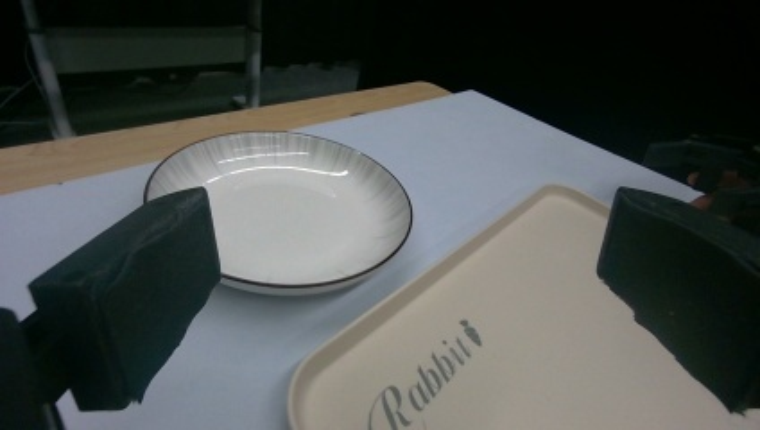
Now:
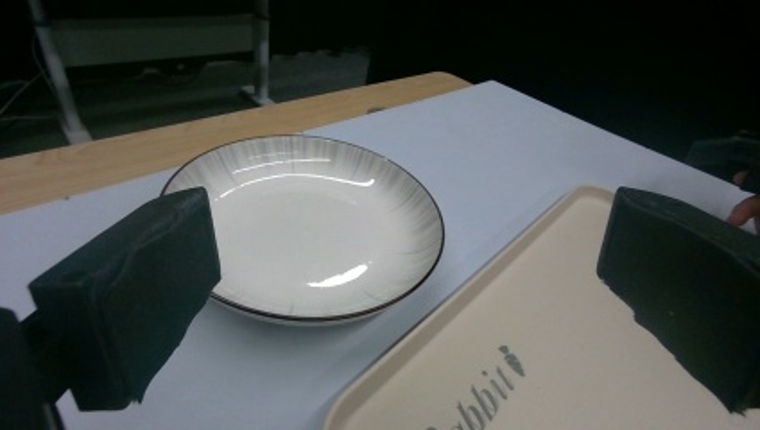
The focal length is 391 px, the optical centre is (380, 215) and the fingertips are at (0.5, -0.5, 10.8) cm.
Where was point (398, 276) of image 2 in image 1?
[368, 257]
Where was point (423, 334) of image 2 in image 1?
[389, 305]
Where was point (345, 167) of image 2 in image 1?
[324, 161]
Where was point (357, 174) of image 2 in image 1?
[336, 167]
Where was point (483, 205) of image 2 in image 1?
[454, 199]
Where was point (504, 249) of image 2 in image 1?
[469, 236]
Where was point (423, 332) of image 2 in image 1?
[388, 303]
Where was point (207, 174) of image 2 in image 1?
[193, 163]
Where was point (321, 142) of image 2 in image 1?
[302, 138]
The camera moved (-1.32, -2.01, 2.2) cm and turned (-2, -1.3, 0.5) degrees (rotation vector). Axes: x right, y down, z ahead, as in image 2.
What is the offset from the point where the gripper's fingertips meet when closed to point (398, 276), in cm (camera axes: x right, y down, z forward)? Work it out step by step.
Same point in image 1: (368, 257)
Lens distortion: small
Corrected for the turn = (368, 257) rotated by (2, 1.3, -0.5) degrees = (377, 243)
Parallax in y = 243 - 276 = -33 px
Pixels from centre = 243 - 215 = 28 px
Depth = (focal length * move down - pixels from centre * move ahead) / parallax = (391 * (-2.01) - 28 * 2.2) / (-33) = (-785.91 - 61.6) / (-33) = -847.51 / (-33) = 25.7 cm
Right of the camera = (x - centre x) * depth / focal length = (398 - 380) * 25.7 / 391 = 1.2 cm
Down from the camera = (y - centre y) * depth / focal length = (276 - 215) * 25.7 / 391 = 4.0 cm
Offset = (right, down, depth) - fingertips = (1.2, 4.0, 25.7) - (0.5, -0.5, 10.8) = (0.7, 4.5, 14.9) cm
If I closed now, would that point be between the fingertips? no
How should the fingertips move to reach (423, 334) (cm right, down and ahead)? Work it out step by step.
Same point in image 1: (389, 305)
Lens distortion: small
Corrected for the turn = (389, 305) rotated by (2, 1.3, -0.5) degrees = (399, 291)
Parallax in y = 291 - 334 = -43 px
Pixels from centre = 291 - 215 = 76 px
Depth = (focal length * move down - pixels from centre * move ahead) / parallax = (391 * (-2.01) - 76 * 2.2) / (-43) = (-785.91 - 167.2) / (-43) = -953.11 / (-43) = 22.2 cm
Right of the camera = (x - centre x) * depth / focal length = (423 - 380) * 22.2 / 391 = 2.4 cm
Down from the camera = (y - centre y) * depth / focal length = (334 - 215) * 22.2 / 391 = 6.8 cm
Offset = (right, down, depth) - fingertips = (2.4, 6.8, 22.2) - (0.5, -0.5, 10.8) = (1.9, 7.3, 11.4) cm
If I closed now, would that point be between the fingertips? no
